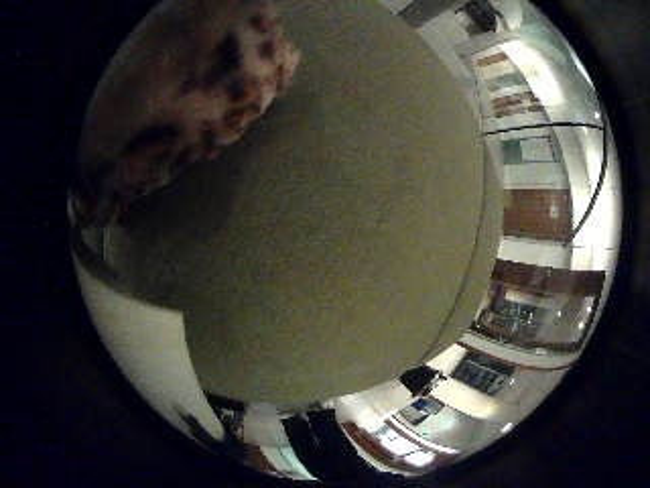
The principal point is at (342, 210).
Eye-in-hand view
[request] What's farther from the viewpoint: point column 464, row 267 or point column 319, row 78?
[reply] point column 464, row 267
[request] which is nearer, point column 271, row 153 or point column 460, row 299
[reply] point column 271, row 153
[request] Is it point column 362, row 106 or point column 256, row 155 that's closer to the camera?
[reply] point column 256, row 155
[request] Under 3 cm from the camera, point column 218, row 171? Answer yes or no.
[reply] no
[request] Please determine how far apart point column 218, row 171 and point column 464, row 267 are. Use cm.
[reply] 39.8
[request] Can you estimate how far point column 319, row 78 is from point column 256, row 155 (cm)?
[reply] 7.6
